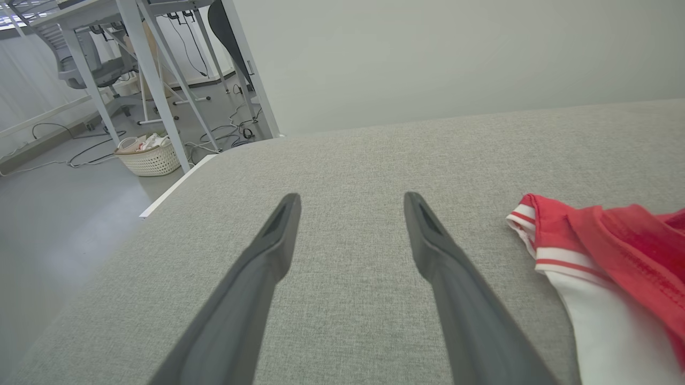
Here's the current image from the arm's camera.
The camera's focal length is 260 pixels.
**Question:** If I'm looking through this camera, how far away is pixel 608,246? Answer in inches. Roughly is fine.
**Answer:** Looks like 6 in.

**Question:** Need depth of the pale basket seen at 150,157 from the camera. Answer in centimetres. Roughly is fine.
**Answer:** Roughly 127 cm from the viewpoint.

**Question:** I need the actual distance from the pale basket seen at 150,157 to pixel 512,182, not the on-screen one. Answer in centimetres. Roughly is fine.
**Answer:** roughly 152 cm

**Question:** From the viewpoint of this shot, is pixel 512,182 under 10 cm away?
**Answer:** No

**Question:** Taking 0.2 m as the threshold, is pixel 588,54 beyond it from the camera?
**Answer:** Yes

